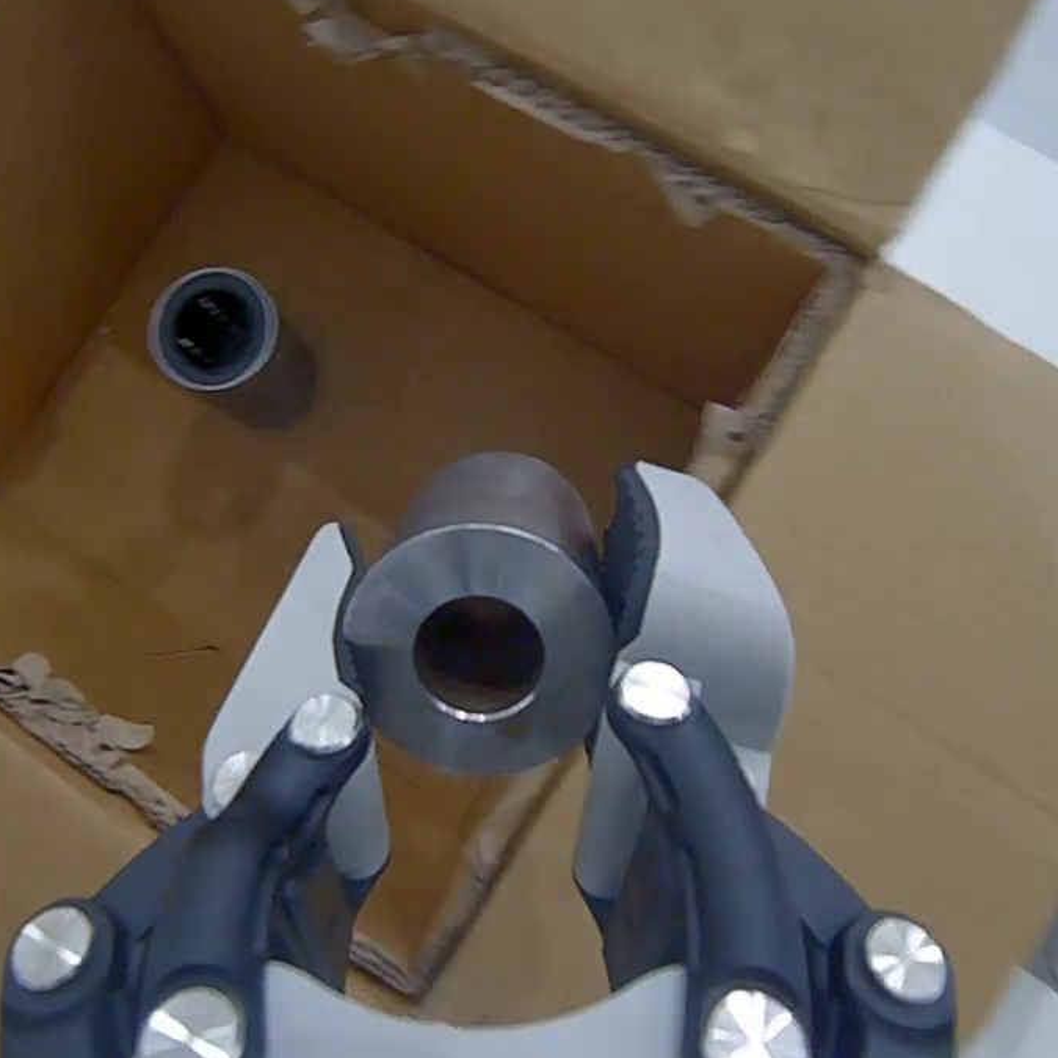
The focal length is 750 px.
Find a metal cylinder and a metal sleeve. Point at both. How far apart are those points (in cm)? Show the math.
Metal cylinder: pixel (483, 660), depth ≈ 10.2 cm
Metal sleeve: pixel (546, 615), depth ≈ 9.5 cm
Offset across the image ≈ 1.1 cm
Depth offset = 10.2 − 9.5 = 0.7 cm
Straight-line distance = √(offset across the image² + depth offset²) = √(1.1² + 0.7²) = 1.3 cm
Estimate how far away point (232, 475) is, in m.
0.360
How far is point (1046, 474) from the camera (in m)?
0.191
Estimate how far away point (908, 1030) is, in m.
0.064
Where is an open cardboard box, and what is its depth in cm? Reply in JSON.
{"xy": [502, 254], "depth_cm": 32.1}
